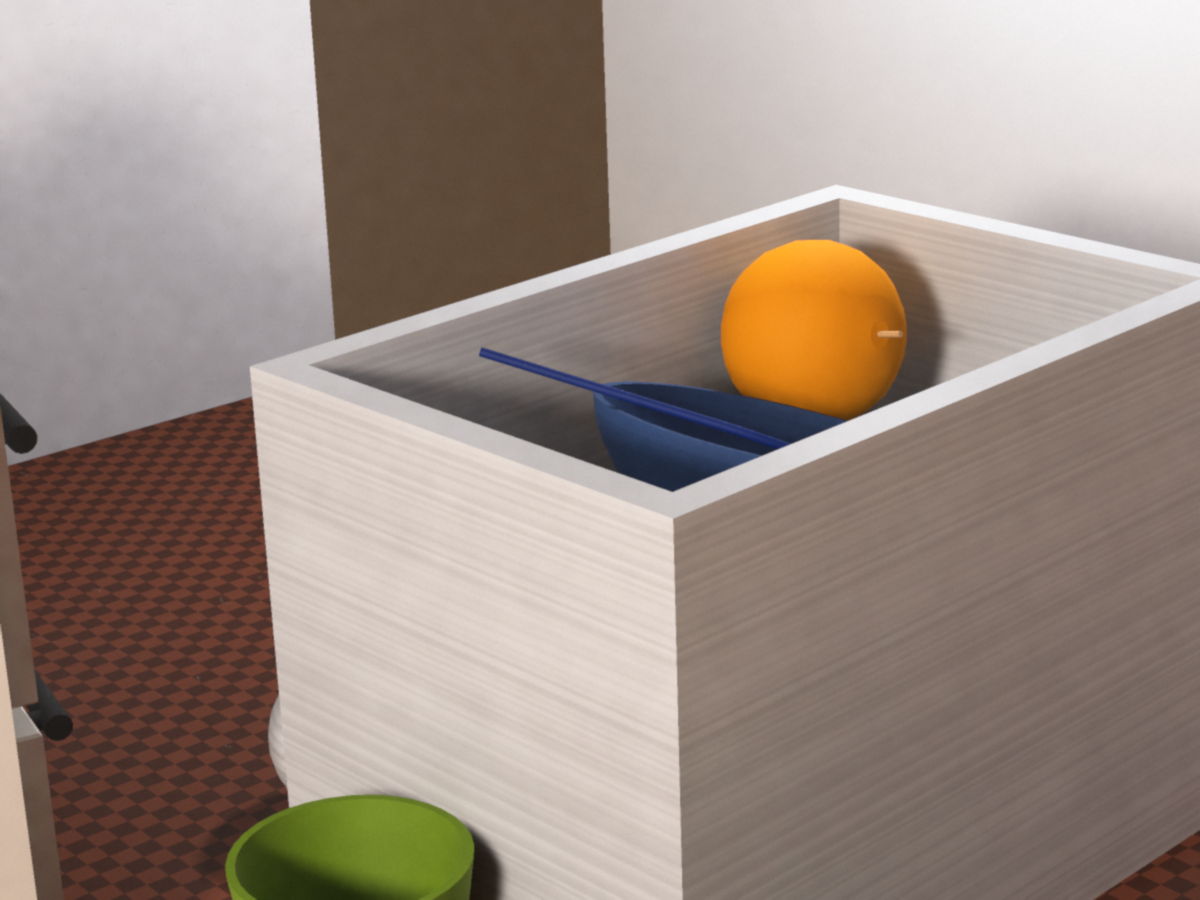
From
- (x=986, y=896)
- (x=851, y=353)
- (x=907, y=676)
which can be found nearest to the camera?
(x=907, y=676)

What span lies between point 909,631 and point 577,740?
115 mm

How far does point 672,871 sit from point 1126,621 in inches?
8.95

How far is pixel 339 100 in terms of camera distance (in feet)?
10.952

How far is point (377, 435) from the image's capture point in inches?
31.04

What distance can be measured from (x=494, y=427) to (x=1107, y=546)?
22.3 cm

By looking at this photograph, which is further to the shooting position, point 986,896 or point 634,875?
point 986,896

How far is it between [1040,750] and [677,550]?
0.727 feet

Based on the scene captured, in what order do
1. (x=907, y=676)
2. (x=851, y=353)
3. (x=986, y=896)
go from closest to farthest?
(x=907, y=676), (x=986, y=896), (x=851, y=353)

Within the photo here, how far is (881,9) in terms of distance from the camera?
1391mm

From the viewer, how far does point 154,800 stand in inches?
39.59

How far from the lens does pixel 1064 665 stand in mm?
858

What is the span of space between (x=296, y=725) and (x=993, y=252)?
0.323 m

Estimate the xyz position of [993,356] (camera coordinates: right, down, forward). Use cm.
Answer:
(15.4, -3.7, 96.8)

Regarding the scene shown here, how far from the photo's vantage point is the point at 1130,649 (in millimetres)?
887

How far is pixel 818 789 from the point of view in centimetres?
77.5

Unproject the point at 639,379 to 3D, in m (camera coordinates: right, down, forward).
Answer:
(0.015, -0.027, 0.947)

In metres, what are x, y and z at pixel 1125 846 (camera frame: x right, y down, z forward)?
(0.196, 0.148, 0.919)

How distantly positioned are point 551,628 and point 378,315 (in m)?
2.740

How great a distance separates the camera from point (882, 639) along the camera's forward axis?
2.557 ft

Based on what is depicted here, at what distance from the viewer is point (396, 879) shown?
0.832 m

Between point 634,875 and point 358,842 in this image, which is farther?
point 358,842

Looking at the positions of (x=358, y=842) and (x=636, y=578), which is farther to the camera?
(x=358, y=842)
